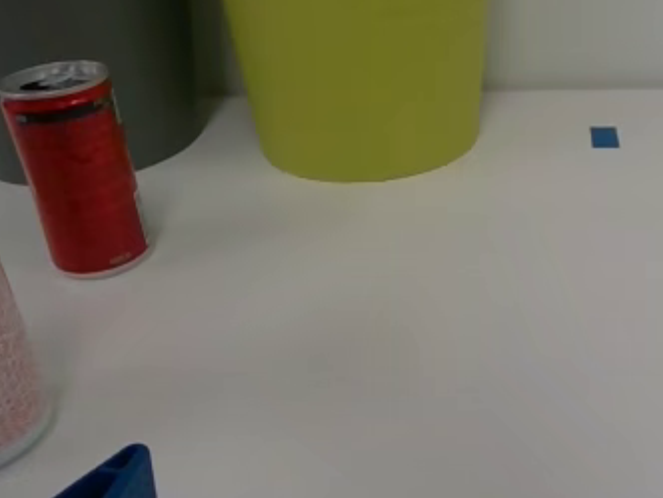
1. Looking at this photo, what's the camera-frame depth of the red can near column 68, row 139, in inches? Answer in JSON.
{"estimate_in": 15.0}
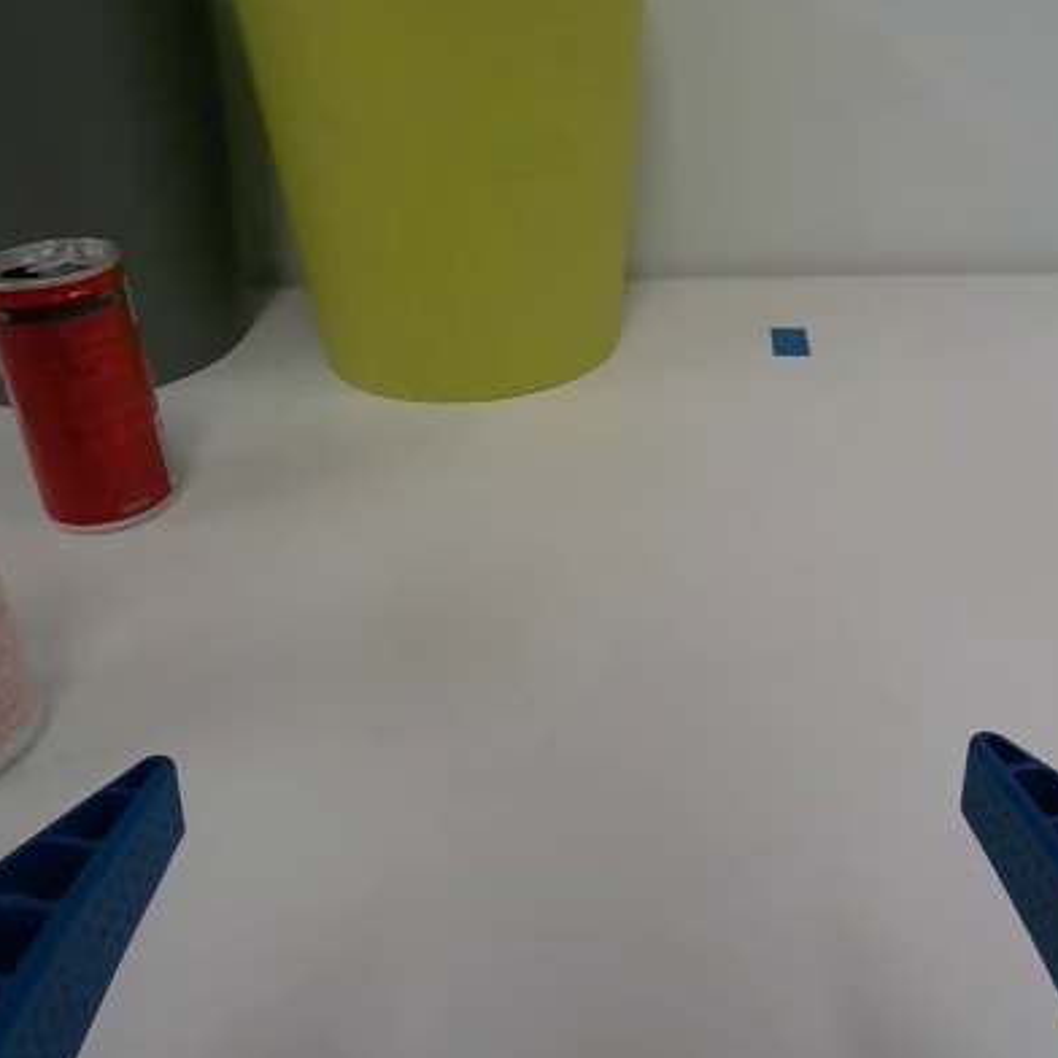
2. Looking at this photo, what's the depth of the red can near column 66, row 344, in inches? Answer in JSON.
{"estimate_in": 15.0}
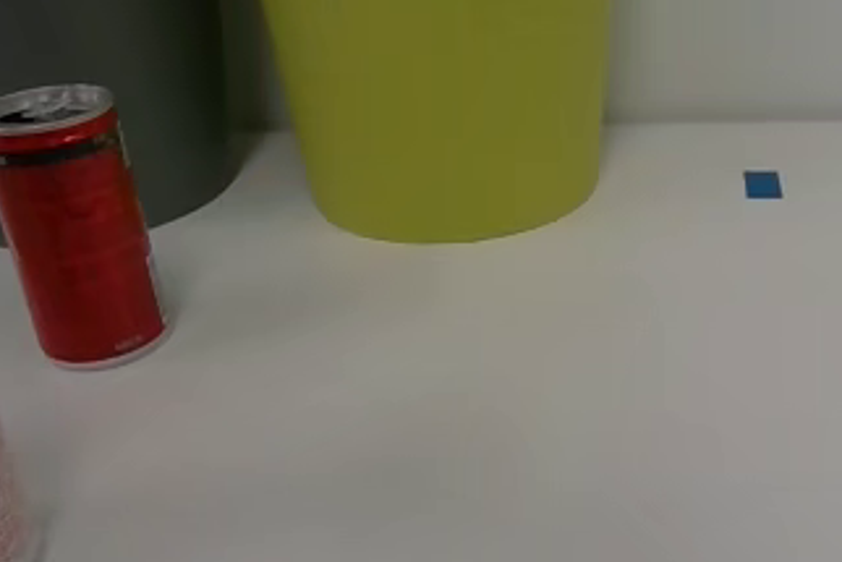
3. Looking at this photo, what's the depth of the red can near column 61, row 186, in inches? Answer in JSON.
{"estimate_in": 15.0}
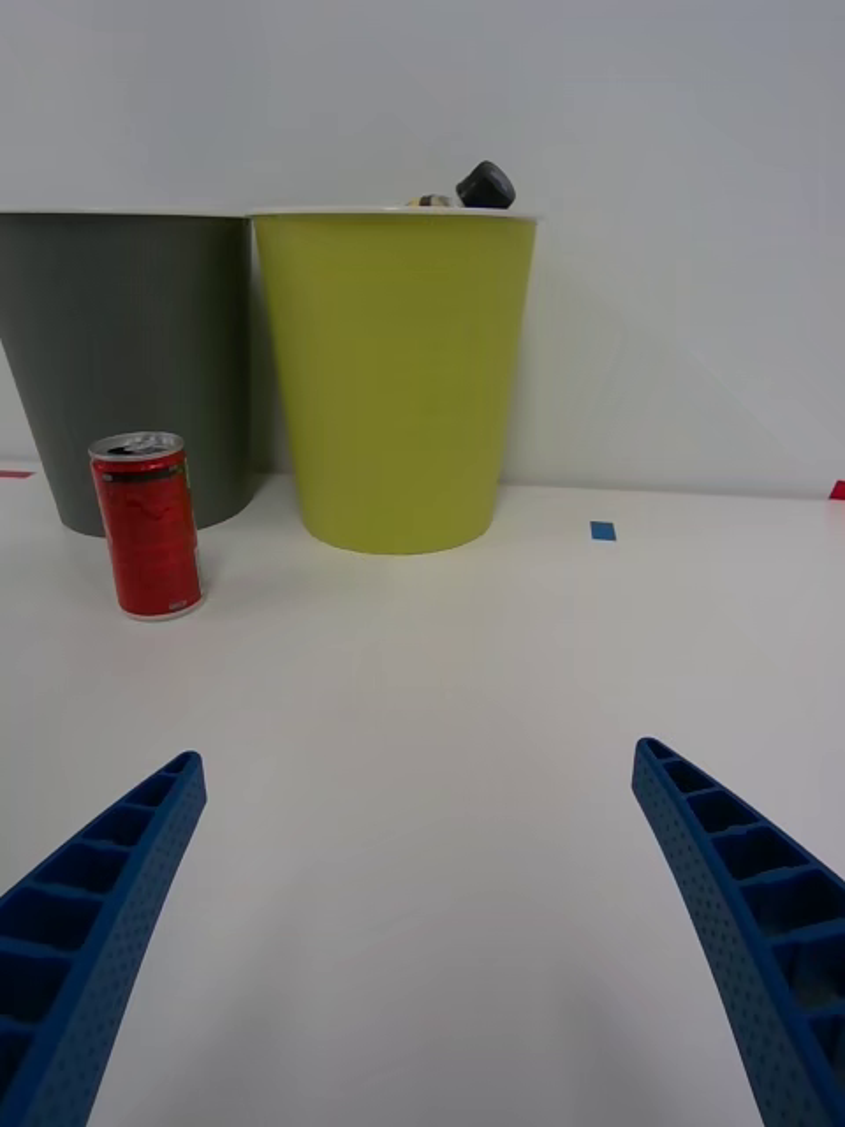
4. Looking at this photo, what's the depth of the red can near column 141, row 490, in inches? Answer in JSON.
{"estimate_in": 15.2}
